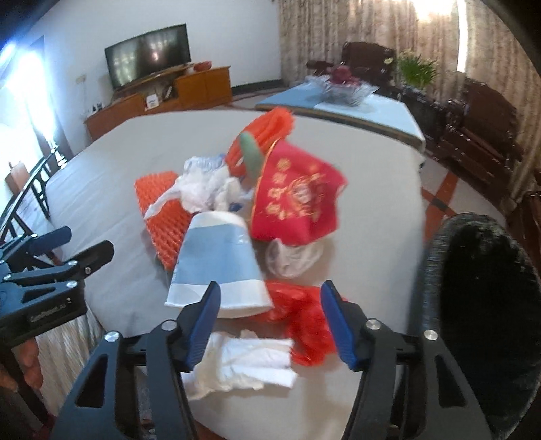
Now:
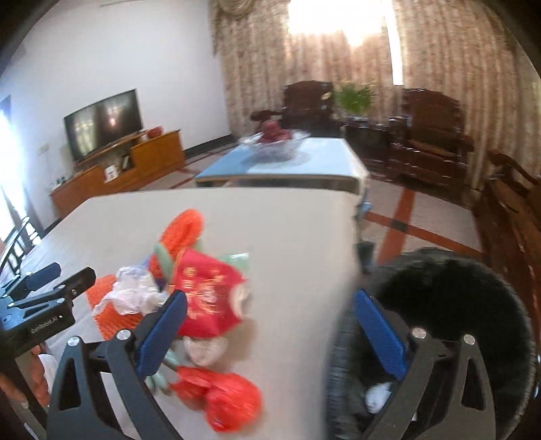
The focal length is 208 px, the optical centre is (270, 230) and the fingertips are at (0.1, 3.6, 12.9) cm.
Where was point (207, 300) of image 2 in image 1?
[299, 200]
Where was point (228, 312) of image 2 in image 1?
[324, 214]
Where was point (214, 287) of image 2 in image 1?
[309, 185]
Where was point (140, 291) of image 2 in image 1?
[214, 185]
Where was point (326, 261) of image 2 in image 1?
[403, 197]
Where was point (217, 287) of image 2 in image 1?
[313, 185]
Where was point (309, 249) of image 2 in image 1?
[386, 184]
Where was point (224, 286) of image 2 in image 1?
[322, 185]
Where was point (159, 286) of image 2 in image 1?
[238, 180]
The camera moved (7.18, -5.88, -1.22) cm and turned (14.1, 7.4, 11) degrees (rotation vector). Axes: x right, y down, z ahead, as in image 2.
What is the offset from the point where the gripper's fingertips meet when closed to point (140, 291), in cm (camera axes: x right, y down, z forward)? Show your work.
Same point in image 1: (214, 185)
Lens distortion: too large to triangulate
Estimated depth ≈ 21.0 cm
Right of the camera ≈ -15.9 cm
Down from the camera ≈ 7.5 cm
From the fingertips = (right, down, depth) - fingertips = (-15.9, 7.5, 21.0) - (0.1, 3.6, 12.9) = (-16.0, 3.9, 8.1) cm
If I closed now, would that point be between the fingertips? no
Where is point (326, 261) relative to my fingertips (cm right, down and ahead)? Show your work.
Same point in image 1: (403, 197)
Lens distortion: too large to triangulate
Estimated depth ≈ 30.5 cm
Right of the camera ≈ 8.5 cm
Down from the camera ≈ 4.7 cm
From the fingertips = (right, down, depth) - fingertips = (8.5, 4.7, 30.5) - (0.1, 3.6, 12.9) = (8.4, 1.1, 17.6) cm
If I closed now, would that point be between the fingertips? no
